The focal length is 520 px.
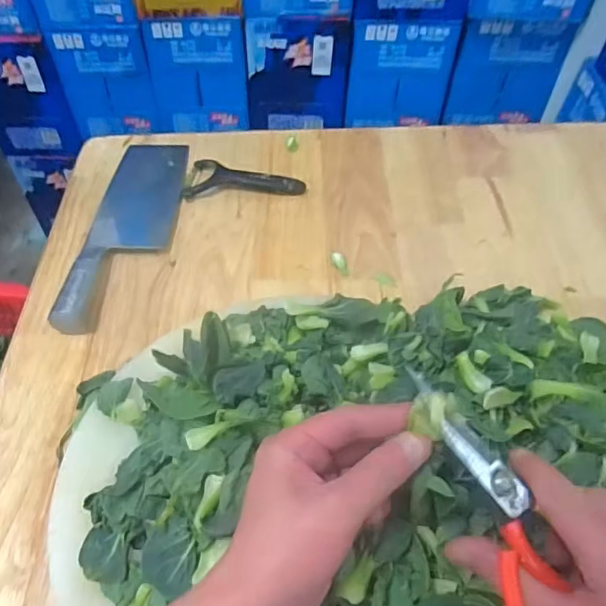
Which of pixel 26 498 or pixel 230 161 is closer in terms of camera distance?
pixel 26 498

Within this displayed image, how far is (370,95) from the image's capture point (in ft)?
4.47

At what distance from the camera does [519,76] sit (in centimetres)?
132.6

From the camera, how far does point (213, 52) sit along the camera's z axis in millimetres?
1300

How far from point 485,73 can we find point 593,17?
30.5 cm

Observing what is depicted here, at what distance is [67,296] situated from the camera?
51.0 centimetres

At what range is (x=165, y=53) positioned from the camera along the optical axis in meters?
1.30

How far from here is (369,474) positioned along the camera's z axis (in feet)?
0.85

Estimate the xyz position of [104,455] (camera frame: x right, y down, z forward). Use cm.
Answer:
(-15.2, 11.7, 37.4)

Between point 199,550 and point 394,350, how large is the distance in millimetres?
206

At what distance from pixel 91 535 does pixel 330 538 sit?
7.49 inches

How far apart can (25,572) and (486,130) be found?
0.72 m

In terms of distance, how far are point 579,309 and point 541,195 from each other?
0.18 m

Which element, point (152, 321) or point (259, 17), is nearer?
point (152, 321)

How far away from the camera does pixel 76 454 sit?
37.5 centimetres

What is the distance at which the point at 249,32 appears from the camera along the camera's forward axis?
1270 mm

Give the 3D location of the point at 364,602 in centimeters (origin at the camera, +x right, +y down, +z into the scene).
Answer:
(3.7, 17.6, 28.1)

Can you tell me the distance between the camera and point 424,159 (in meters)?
0.70

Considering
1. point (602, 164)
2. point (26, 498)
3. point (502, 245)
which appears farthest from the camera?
point (602, 164)

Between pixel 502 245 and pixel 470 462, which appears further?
pixel 502 245

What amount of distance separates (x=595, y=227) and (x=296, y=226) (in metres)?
0.33

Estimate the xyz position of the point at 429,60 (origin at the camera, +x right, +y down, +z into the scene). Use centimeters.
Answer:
(27.0, -50.9, 131.1)

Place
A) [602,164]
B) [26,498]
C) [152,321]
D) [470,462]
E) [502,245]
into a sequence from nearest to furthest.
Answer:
1. [470,462]
2. [26,498]
3. [152,321]
4. [502,245]
5. [602,164]
